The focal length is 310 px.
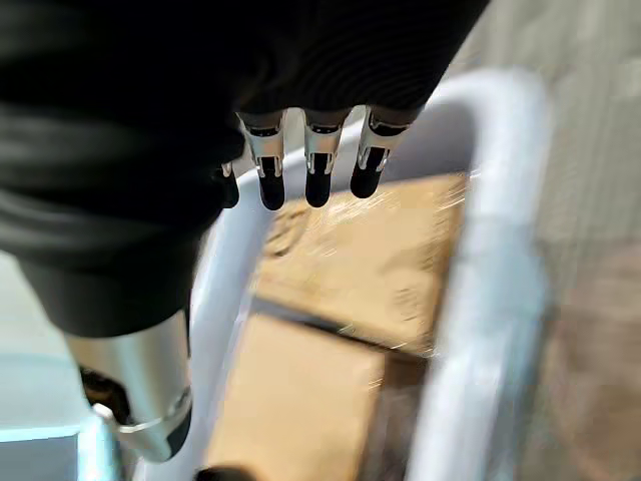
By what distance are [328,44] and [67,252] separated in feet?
0.196

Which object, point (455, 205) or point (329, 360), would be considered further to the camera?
point (329, 360)

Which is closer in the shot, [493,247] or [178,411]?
[178,411]

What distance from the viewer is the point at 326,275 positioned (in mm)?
323

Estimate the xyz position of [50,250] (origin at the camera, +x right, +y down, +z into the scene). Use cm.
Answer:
(-3.8, -0.1, 4.8)

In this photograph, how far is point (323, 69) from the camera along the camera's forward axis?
7.0 centimetres

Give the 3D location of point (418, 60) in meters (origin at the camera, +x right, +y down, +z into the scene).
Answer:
(0.025, -0.043, 0.071)

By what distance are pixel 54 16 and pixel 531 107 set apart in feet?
0.768

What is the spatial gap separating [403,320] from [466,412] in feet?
0.309

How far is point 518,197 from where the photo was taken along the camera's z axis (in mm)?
181

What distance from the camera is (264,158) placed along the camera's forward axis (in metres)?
0.153

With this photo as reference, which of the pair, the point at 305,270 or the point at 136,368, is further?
the point at 305,270

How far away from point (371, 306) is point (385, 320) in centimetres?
1.8

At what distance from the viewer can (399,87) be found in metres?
0.079

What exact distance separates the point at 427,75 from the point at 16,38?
0.252 ft

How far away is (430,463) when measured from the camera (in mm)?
173

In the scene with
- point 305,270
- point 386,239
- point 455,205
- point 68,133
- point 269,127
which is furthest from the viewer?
point 305,270

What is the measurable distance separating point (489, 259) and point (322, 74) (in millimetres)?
151

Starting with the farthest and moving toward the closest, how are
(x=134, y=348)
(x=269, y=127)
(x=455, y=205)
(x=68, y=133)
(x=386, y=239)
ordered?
(x=386, y=239)
(x=455, y=205)
(x=269, y=127)
(x=134, y=348)
(x=68, y=133)

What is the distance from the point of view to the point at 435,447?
6.80 inches

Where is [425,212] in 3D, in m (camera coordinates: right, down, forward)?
(0.102, -0.036, 0.269)

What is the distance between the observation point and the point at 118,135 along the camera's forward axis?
45mm

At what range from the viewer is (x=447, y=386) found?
17.5 cm
